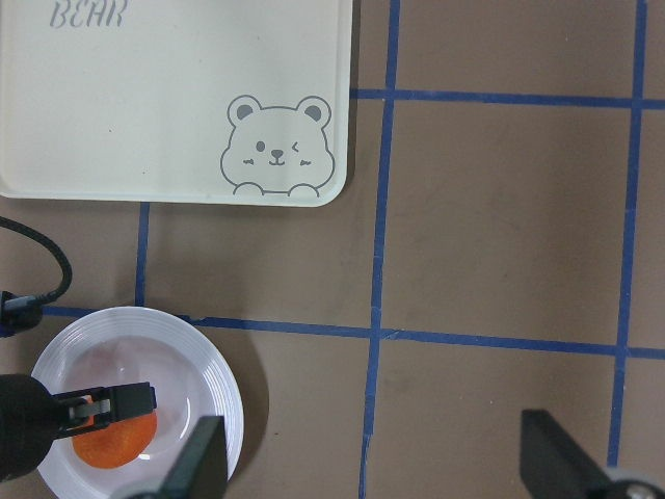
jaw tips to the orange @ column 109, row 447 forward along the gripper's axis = 25.9 cm
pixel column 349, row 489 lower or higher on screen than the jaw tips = lower
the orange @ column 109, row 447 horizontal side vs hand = left
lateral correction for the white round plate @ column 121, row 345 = left
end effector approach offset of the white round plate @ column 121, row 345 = 31.7 cm
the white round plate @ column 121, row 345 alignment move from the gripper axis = left: 22.7 cm and down: 6.8 cm
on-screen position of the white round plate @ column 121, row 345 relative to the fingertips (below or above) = above
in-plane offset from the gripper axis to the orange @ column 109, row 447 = left: 21.5 cm and down: 14.4 cm
